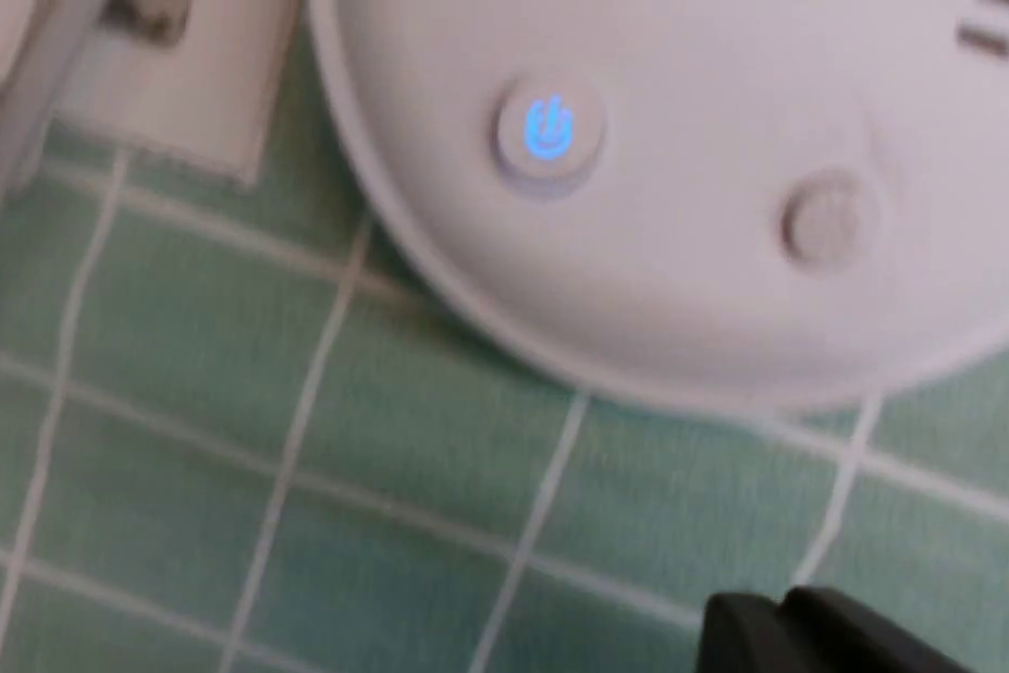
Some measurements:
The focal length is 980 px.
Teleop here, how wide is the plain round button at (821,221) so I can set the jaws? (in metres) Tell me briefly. roughly 0.013 m
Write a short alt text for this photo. A pale, rounded device with two round buttons rests on a green surface with a grid of light lines.
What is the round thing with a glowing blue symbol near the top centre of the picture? A power button
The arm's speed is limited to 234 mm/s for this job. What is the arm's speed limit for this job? The arm's speed limit is 234 mm/s.
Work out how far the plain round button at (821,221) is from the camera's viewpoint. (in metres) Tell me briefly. Around 0.142 m.
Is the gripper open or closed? The gripper looks closed, with its dark tips together at the bottom right.
